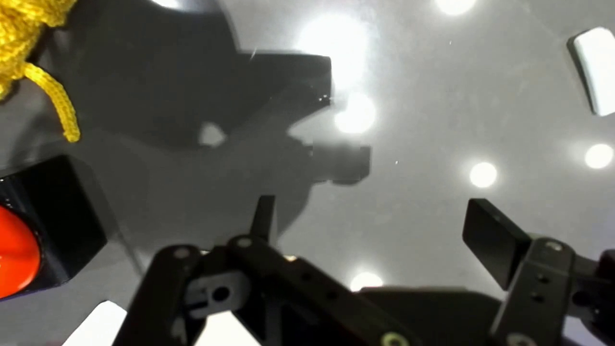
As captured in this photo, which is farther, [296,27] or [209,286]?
[296,27]

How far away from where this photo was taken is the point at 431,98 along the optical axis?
0.361 meters

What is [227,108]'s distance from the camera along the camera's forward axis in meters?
0.350

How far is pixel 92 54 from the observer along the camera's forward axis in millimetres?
328

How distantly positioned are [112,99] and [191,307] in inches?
12.03

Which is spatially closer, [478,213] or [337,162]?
[478,213]

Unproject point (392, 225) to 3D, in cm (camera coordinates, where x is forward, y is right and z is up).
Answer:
(40.3, 9.6, -5.9)

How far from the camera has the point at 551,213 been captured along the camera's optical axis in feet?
1.353

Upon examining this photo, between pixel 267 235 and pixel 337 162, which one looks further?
pixel 337 162

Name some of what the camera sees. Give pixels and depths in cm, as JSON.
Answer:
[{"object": "yellow knitted cloth", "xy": [21, 43], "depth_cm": 29.5}, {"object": "gray countertop", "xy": [418, 192], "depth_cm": 39.2}, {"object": "white sheet", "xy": [99, 321], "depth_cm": 41.5}]

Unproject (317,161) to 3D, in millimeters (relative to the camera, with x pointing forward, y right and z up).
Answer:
(374, 10, 13)

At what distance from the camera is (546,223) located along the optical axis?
1.363 ft

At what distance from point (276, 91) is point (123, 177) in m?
0.182

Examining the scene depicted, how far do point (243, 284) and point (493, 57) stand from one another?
35.1 cm

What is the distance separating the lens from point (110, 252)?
39.1cm

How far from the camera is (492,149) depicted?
15.04 inches

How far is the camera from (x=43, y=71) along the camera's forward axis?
1.073ft

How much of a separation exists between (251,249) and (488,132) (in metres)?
0.345
